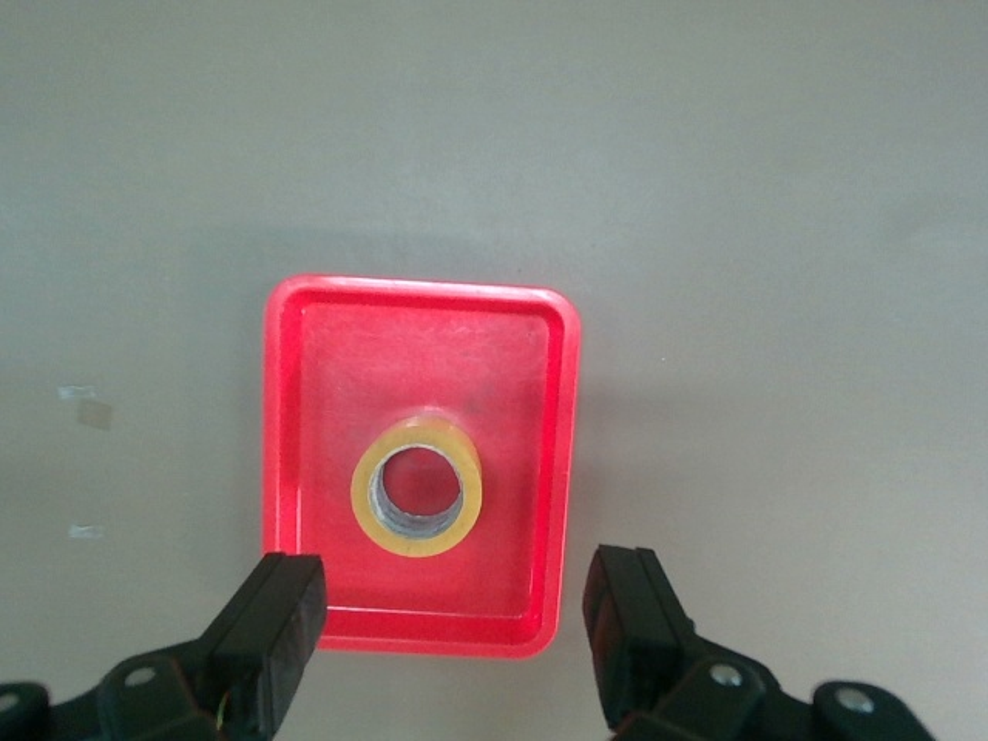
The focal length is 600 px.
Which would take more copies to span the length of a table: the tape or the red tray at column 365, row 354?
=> the tape
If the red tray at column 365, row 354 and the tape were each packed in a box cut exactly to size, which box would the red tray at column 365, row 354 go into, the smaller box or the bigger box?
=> the bigger box
